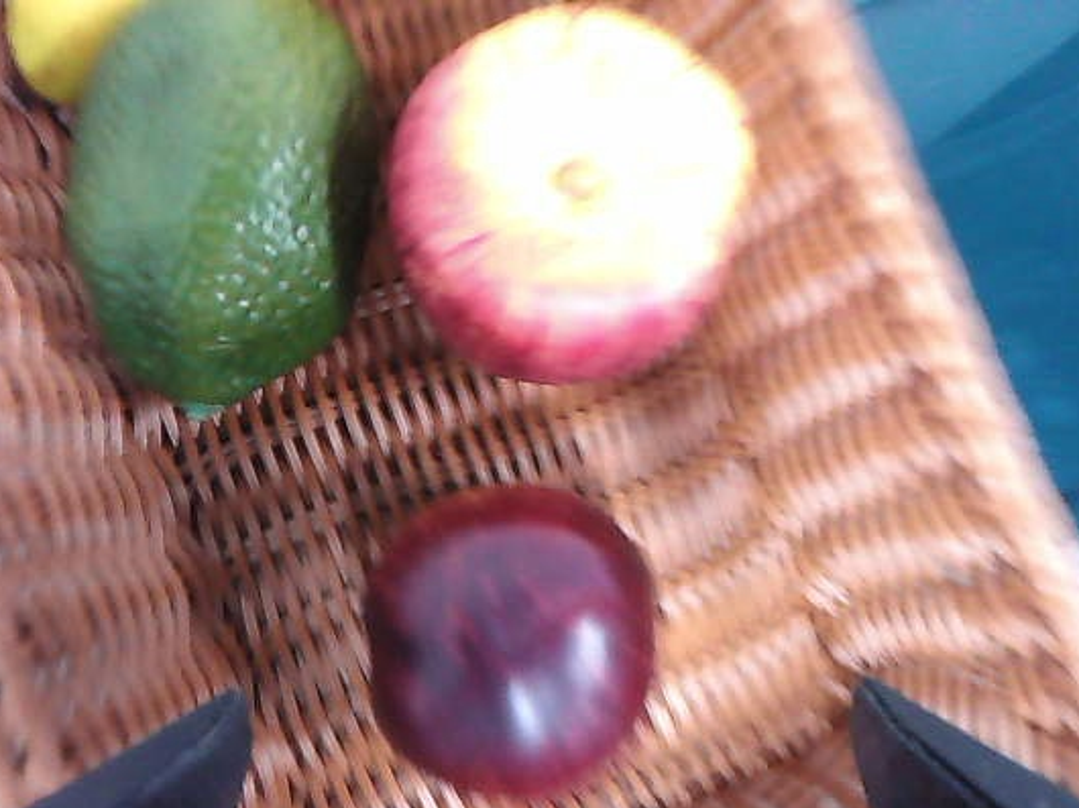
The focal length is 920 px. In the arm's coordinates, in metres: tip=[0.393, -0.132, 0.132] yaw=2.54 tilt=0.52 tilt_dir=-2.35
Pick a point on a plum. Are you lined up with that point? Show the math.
Plum: pixel (509, 638)
Going straight down, the gripper lands at: (541, 694)
Error right in the image ≈ -0.005 m
Error up in the image ≈ 0.010 m
Image right, in the arm's axes = (cos(yaw), sin(yaw)) = (cos(2.54), sin(2.54)) = (-0.824, 0.566)
Image up, in the arm's axes = (-sin(yaw), cos(yaw)) = (-0.566, -0.824)
Move = error right × image right + error up × image up = -0.005 × (-0.824, 0.566) + 0.010 × (-0.566, -0.824) = (-0.002, -0.011) m
Goal = tip + move = (0.393, -0.132) + (-0.002, -0.011) = (0.391, -0.143) m
Length of the move = √((-0.002)² + (-0.011)²) = 0.011 m
Lined up (within 0.02 m)? 0.011 < 0.02, so yes
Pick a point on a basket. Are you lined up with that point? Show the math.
Basket: pixel (744, 613)
Going straight down, the gripper lands at: (541, 694)
Error right in the image ≈ 0.055 m
Error up in the image ≈ 0.015 m
Image right, in the arm's axes = (cos(yaw), sin(yaw)) = (cos(2.54), sin(2.54)) = (-0.824, 0.566)
Image up, in the arm's axes = (-sin(yaw), cos(yaw)) = (-0.566, -0.824)
Move = error right × image right + error up × image up = 0.055 × (-0.824, 0.566) + 0.015 × (-0.566, -0.824) = (-0.054, 0.019) m
Goal = tip + move = (0.393, -0.132) + (-0.054, 0.019) = (0.339, -0.113) m
Length of the move = √((-0.054)² + 0.019²) = 0.057 m
Lined up (within 0.02 m)? 0.057 ≥ 0.02, so no
